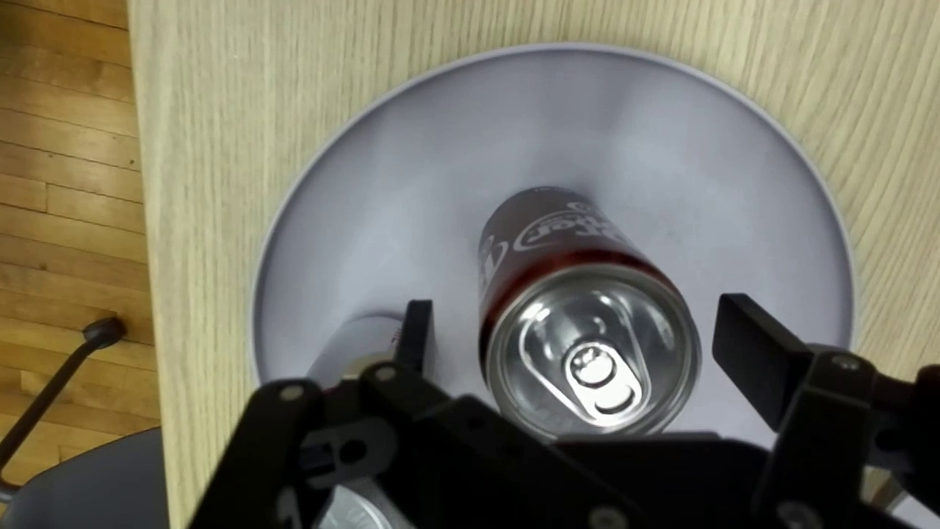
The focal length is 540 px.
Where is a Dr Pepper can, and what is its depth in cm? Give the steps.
Location: (579, 294)
Opposite edges: (479, 313), (688, 311)
Size in the image = sqrt((688 - 479)^2 + (313 - 311)^2) = 209 px
Physical size ≈ 5.4 cm
Depth = focal length * physical size / size in the image = 540 * 5.4 / 209 = 14.0 cm
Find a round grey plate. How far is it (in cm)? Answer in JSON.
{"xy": [734, 184], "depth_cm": 22.5}
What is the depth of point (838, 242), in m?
0.230
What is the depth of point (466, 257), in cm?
23.7
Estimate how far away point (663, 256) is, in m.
0.236
